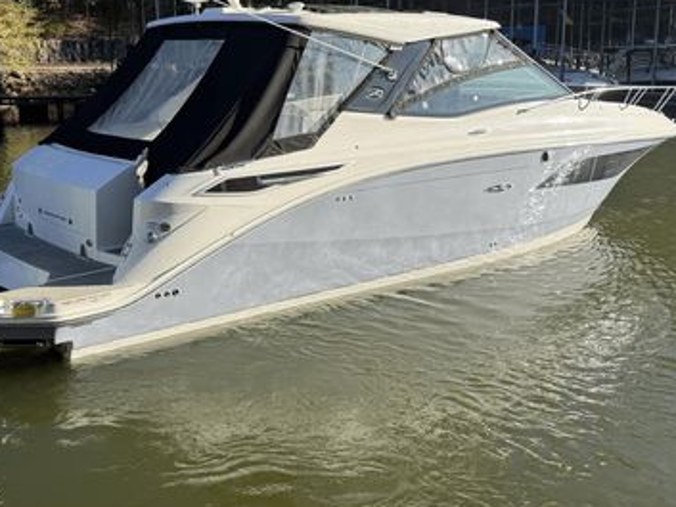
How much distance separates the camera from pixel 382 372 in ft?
17.8

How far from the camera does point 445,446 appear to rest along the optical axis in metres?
4.56

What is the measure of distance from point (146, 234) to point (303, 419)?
1.50 meters

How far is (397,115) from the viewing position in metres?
6.37

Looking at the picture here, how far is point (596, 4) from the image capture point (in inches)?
1377

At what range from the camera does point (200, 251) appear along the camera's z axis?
17.5ft

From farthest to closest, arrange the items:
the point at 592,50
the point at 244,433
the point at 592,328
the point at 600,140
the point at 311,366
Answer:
1. the point at 592,50
2. the point at 600,140
3. the point at 592,328
4. the point at 311,366
5. the point at 244,433

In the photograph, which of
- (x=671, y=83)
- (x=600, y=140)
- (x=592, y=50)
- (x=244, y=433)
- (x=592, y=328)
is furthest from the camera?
(x=592, y=50)

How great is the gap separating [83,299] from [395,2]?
26126 mm

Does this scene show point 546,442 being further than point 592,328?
No

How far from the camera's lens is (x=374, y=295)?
258 inches

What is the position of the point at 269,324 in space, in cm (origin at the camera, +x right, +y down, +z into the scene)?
(-50, 50, 595)

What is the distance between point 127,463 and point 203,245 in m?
1.59

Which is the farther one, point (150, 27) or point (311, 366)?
point (150, 27)

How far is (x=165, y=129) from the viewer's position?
5.69 meters

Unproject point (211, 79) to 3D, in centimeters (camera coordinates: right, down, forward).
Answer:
(-90, -125, 583)

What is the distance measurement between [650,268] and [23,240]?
5480 mm

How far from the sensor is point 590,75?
2099 cm

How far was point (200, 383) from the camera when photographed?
5.09 m

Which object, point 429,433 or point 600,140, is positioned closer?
point 429,433

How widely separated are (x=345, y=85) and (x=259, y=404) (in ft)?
8.37

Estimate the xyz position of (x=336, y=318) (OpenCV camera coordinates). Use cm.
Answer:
(-2, 47, 615)

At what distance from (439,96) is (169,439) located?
3.60 metres
